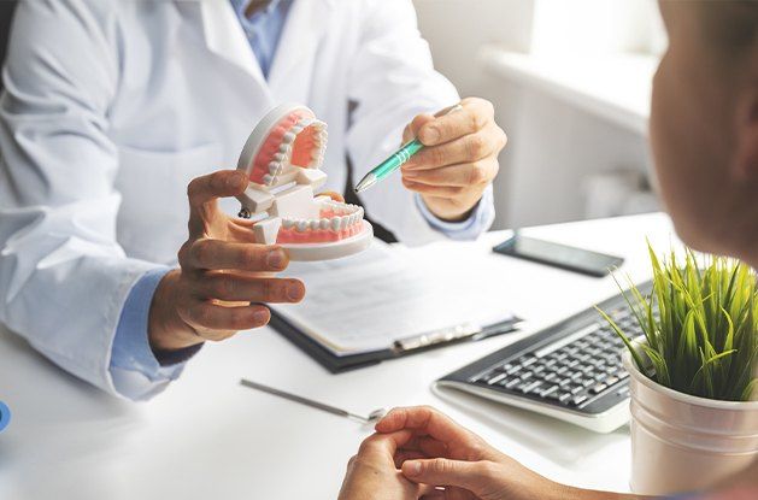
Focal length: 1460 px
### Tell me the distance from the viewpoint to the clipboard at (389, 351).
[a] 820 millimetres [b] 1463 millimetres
[b]

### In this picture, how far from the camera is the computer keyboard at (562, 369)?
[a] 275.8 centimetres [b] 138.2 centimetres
[b]

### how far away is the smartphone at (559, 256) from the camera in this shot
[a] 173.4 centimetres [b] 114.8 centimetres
[a]

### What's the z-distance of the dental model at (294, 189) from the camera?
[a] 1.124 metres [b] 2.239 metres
[a]

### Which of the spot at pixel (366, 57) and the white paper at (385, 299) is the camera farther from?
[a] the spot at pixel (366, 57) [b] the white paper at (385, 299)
[a]

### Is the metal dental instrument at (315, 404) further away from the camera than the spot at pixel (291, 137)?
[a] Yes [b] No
[a]

